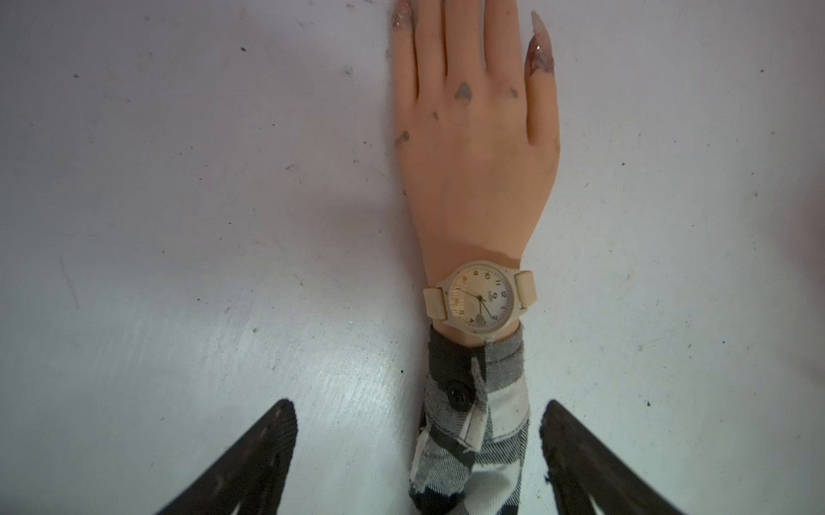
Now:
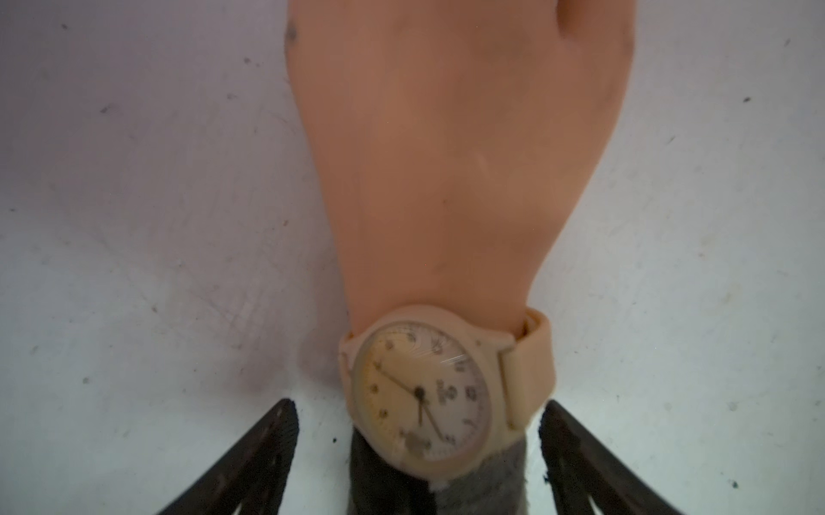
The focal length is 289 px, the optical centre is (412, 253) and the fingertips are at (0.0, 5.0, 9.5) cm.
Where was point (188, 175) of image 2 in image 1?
[328, 204]
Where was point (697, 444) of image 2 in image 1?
[622, 375]
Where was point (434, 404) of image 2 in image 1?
[487, 301]
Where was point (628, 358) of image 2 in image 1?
[575, 315]
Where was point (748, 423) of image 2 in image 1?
[651, 359]
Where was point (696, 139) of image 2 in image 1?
[599, 185]
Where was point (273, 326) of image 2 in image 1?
[369, 294]
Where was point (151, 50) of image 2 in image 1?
[315, 136]
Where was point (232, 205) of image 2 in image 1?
[351, 221]
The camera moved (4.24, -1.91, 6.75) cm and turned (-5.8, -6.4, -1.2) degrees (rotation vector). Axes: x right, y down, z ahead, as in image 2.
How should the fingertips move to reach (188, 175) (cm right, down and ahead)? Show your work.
In image 1: (328, 204)
Lens distortion: small
With the camera's turn undone = (328, 204) rotated by (5.8, 6.4, 1.2) degrees = (362, 173)
Disparity in x = 362 − 188 = 174 px
Pixels from centre = 362 − 412 = -50 px
Depth = (focal length × move right − pixels from centre × move ahead) / disparity = (289 × 4.24 − (-50) × 6.75) / 174 = (1225.36 − (-337.5)) / 174 = 1562.86 / 174 = 9.0 cm
Right of the camera = (x − centre x) × depth / focal length = (188 − 412) × 9.0 / 289 = -7.0 cm
Down from the camera = (y − centre y) × depth / focal length = (175 − 253) × 9.0 / 289 = -2.4 cm
From the fingertips = (right, down, depth) − fingertips = (-7.0, -2.4, 9.0) − (0.0, 5.0, 9.5) = (-7.0, -7.4, -0.5) cm
Between the fingers? no
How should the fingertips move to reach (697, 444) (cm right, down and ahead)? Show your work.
In image 1: (622, 375)
Lens distortion: small
With the camera's turn undone = (622, 375) rotated by (5.8, 6.4, 1.2) degrees = (663, 356)
Disparity in y = 356 − 444 = -88 px
Pixels from centre = 356 − 253 = 103 px
Depth = (focal length × move down − pixels from centre × move ahead) / disparity = (289 × (-1.91) − 103 × 6.75) / (-88) = (-551.99 − 695.25) / (-88) = -1247.24 / (-88) = 14.2 cm
Right of the camera ≈ 14.1 cm
Down from the camera ≈ 8.9 cm
From the fingertips = (right, down, depth) − fingertips = (14.1, 8.9, 14.2) − (0.0, 5.0, 9.5) = (14.1, 3.9, 4.7) cm
Between the fingers? no
